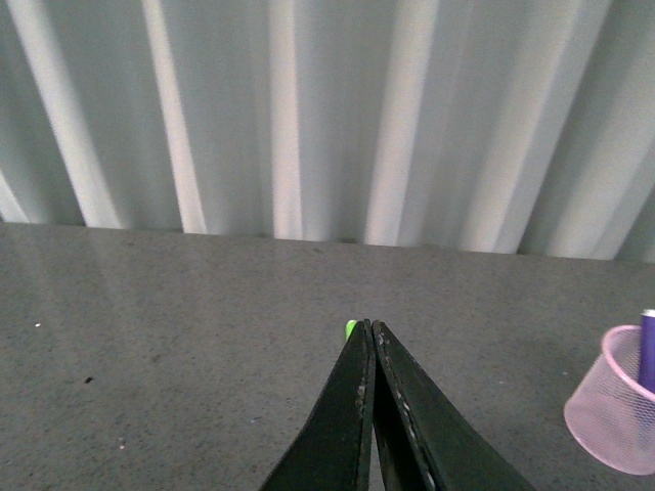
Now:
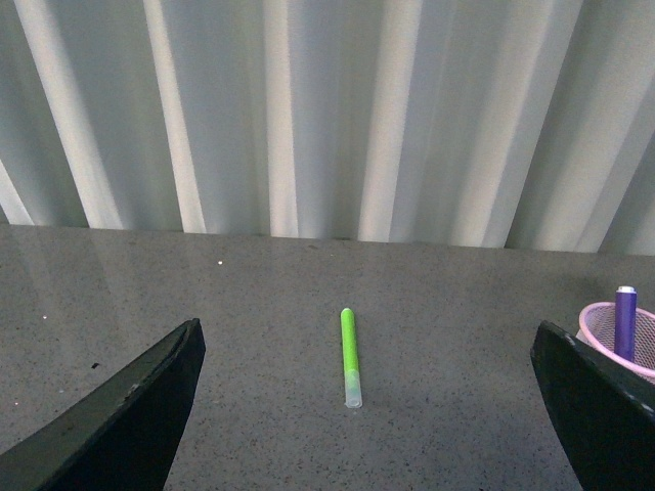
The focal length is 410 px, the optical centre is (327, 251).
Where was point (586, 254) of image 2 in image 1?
[603, 261]
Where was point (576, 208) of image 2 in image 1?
[594, 214]
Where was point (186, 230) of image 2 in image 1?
[186, 231]
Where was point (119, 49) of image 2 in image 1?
[115, 42]
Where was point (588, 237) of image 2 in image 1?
[605, 244]
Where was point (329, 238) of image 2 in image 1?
[334, 241]
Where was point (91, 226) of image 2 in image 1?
[88, 225]
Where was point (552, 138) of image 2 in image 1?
[571, 141]
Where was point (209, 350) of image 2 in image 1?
[208, 364]
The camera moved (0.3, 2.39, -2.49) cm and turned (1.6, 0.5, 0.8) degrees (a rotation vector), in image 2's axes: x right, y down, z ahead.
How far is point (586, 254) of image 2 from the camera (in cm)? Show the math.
Same point in image 1: (603, 261)
Lens distortion: small
Without the rotation = (603, 261) rotated by (-1.6, -0.5, -0.8) degrees = (598, 269)
Shift in y = 269 − 254 = 15 px
Pixels from centre = 269 − 251 = 18 px
Depth = (focal length × move down − pixels from centre × move ahead) / shift = (410 × 2.39 − 18 × (-2.49)) / 15 = (979.9 − (-44.82)) / 15 = 1024.72 / 15 = 68.3 cm
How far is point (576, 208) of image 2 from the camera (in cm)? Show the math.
Same point in image 1: (594, 214)
Lens distortion: small
Without the rotation = (594, 214) rotated by (-1.6, -0.5, -0.8) degrees = (588, 222)
Shift in y = 222 − 208 = 14 px
Pixels from centre = 222 − 251 = -29 px
Depth = (focal length × move down − pixels from centre × move ahead) / shift = (410 × 2.39 − (-29) × (-2.49)) / 14 = (979.9 − 72.21) / 14 = 907.69 / 14 = 64.8 cm
